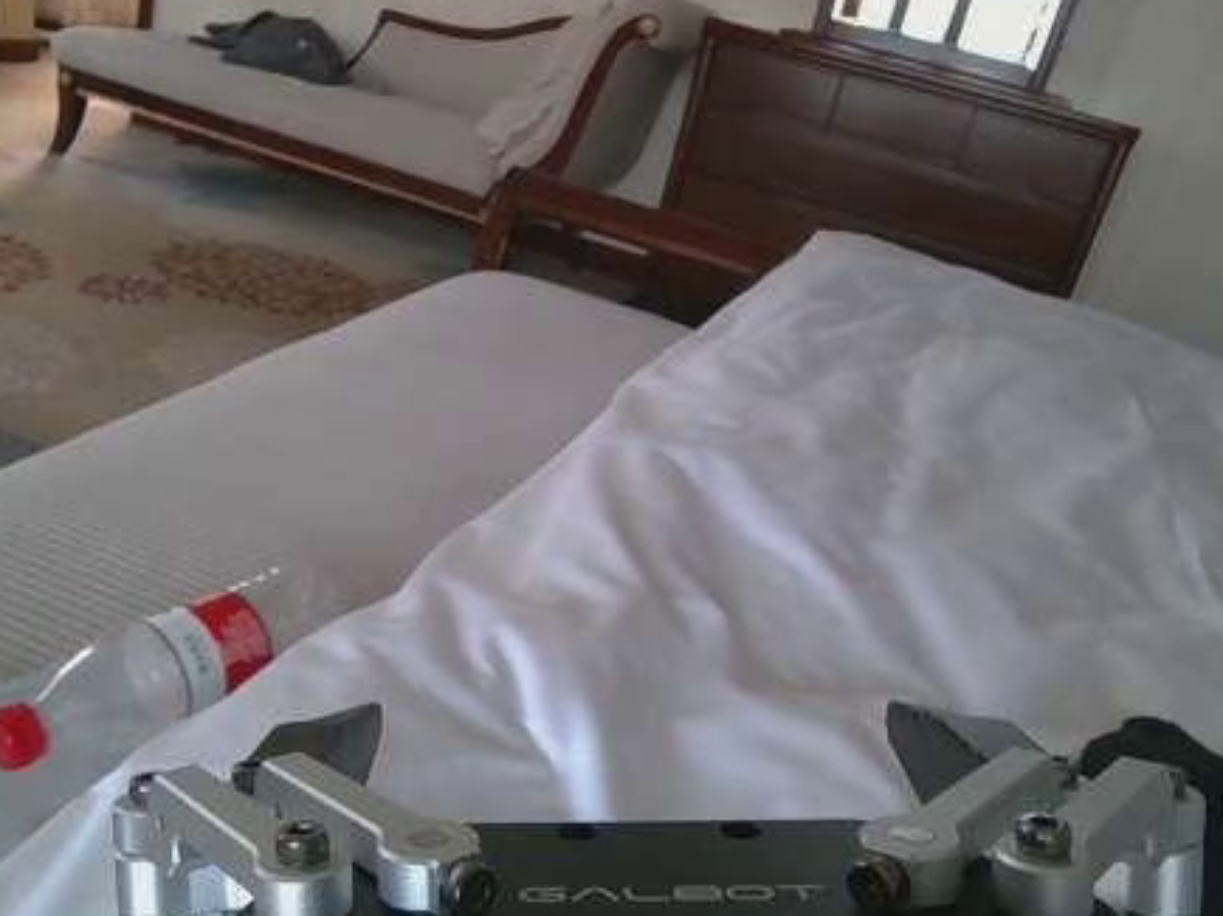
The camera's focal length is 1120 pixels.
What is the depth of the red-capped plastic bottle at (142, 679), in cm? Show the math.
Actual size ≈ 20.2 cm
Edge pixels: (2, 768), (307, 575)
Size in the image = √((307 - 2)² + (768 - 575)²) = 361 px
Distance from the camera = focal length × actual size / size in the image = 1120 × 20.2 / 361 = 62.7 cm
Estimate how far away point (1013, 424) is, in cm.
94.1
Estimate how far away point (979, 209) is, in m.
2.943
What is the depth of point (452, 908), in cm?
12.5
